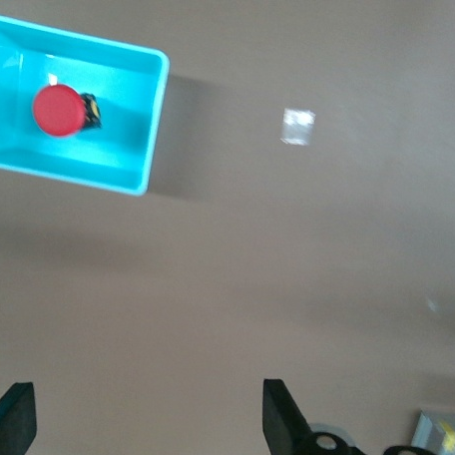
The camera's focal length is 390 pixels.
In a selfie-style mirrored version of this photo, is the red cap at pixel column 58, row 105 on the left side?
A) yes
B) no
B)

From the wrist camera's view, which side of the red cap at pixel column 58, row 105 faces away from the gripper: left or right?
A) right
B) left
B)

